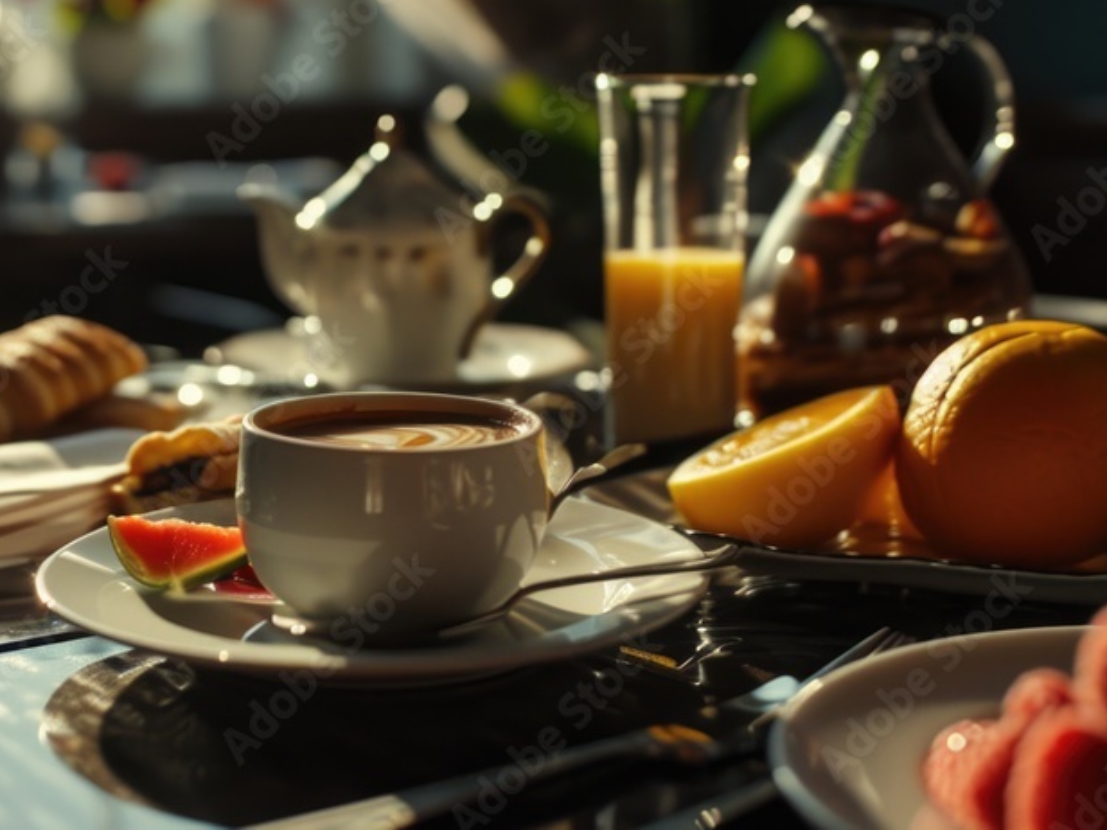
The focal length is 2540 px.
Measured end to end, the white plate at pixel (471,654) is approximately 17 centimetres.
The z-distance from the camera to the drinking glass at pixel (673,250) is 96 centimetres.
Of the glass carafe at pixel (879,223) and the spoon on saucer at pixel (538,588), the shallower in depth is the spoon on saucer.
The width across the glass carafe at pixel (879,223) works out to 9 centimetres.
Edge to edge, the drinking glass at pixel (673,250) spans 5 centimetres.
